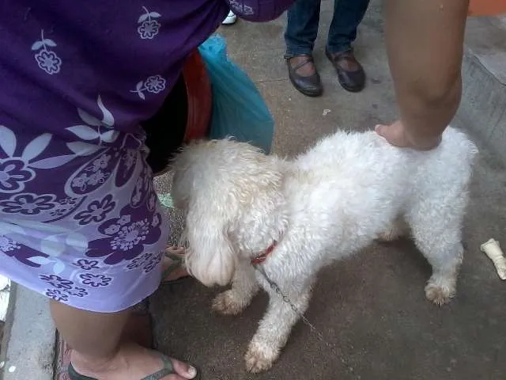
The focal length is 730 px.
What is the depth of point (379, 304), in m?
2.016
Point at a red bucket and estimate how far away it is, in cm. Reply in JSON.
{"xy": [179, 115], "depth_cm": 146.5}
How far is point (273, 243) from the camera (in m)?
1.595
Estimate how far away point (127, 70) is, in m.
1.144
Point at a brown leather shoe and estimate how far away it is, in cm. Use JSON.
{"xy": [348, 70], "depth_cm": 267.2}
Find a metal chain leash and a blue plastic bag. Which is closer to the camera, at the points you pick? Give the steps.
Metal chain leash: pixel (303, 318), depth ≈ 179.2 cm
Blue plastic bag: pixel (235, 99), depth ≈ 159.2 cm
Compare the depths: 159.2 < 179.2
Answer: blue plastic bag
